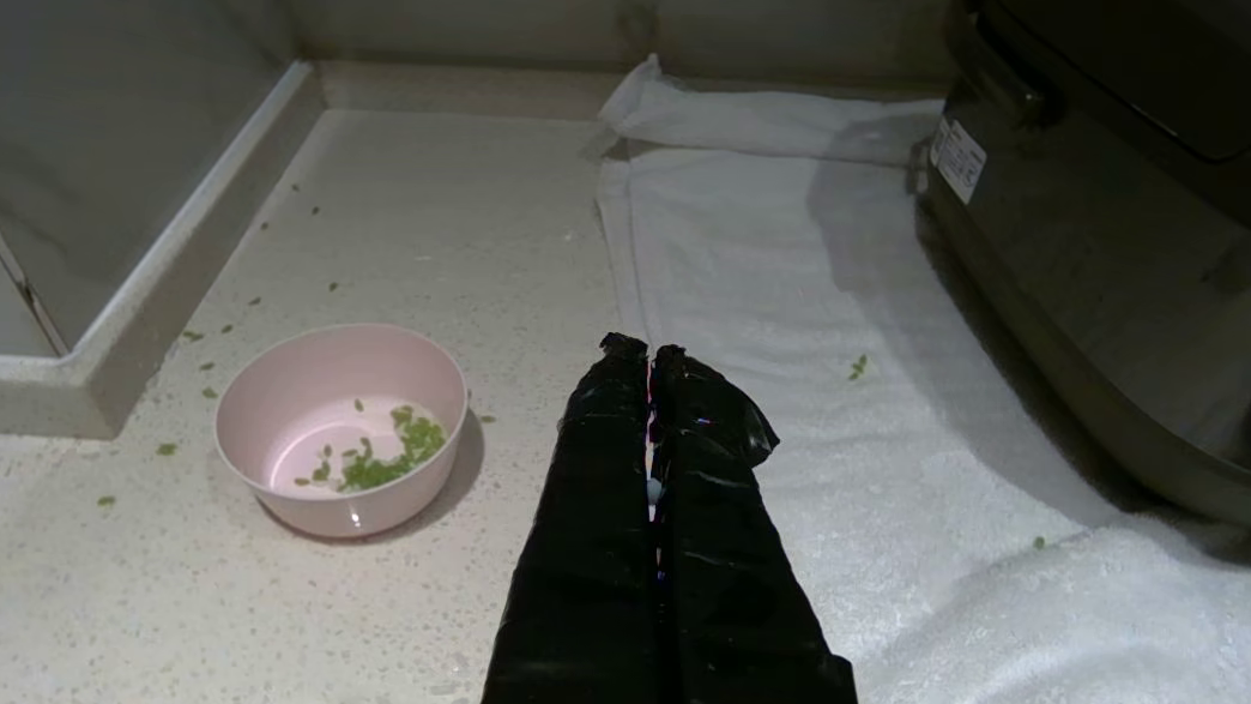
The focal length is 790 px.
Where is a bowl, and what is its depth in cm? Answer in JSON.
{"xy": [318, 398], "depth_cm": 42.1}
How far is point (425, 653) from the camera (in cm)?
33.7
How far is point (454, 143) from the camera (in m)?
0.650
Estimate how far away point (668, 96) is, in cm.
61.8
